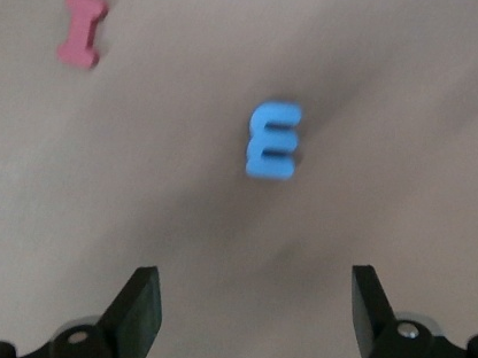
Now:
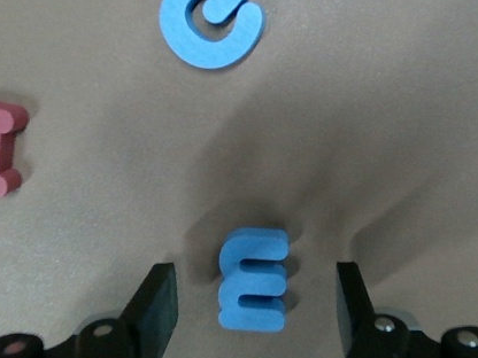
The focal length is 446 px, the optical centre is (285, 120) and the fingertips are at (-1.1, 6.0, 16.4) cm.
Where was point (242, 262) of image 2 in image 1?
[266, 126]
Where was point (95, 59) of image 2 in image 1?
out of view
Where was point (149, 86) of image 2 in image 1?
out of view
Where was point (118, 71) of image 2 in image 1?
out of view
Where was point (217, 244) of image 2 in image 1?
[249, 113]
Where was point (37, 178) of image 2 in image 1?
[111, 57]
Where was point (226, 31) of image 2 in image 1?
out of view
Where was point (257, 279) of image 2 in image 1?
[276, 139]
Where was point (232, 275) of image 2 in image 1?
[258, 136]
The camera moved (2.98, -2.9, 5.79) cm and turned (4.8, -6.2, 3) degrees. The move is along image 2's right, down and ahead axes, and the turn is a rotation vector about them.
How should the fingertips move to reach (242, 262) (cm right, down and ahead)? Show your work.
In image 1: (266, 126)
Lens distortion: small
With the camera's turn undone = (266, 126) rotated by (-4.8, 6.2, -3) degrees = (316, 163)
Parallax in y = 163 - 262 = -99 px
Pixels from centre = 163 - 120 = 43 px
Depth = (focal length * move down - pixels from centre * move ahead) / parallax = (446 * (-2.9) - 43 * 5.79) / (-99) = (-1293.4 - 248.97) / (-99) = -1542.37 / (-99) = 15.6 cm
Right of the camera = (x - centre x) * depth / focal length = (242 - 285) * 15.6 / 446 = -1.5 cm
Down from the camera = (y - centre y) * depth / focal length = (262 - 120) * 15.6 / 446 = 5.0 cm
Offset = (right, down, depth) - fingertips = (-1.5, 5.0, 15.6) - (-1.1, 6.0, 16.4) = (-0.4, -1.0, -0.8) cm
If I closed now, would that point be between the fingertips? maybe
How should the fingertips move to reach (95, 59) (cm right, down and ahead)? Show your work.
In image 1: out of view, so can't triangulate
Estimated depth ≈ 14.8 cm
Right of the camera = (x - centre x) * depth / focal length = (95 - 285) * 14.8 / 446 = -6.3 cm
Down from the camera = (y - centre y) * depth / focal length = (59 - 120) * 14.8 / 446 = -2.0 cm
Offset = (right, down, depth) - fingertips = (-6.3, -2.0, 14.8) - (-1.1, 6.0, 16.4) = (-5.2, -8.0, -1.6) cm
If I closed now, would that point be between the fingertips? no
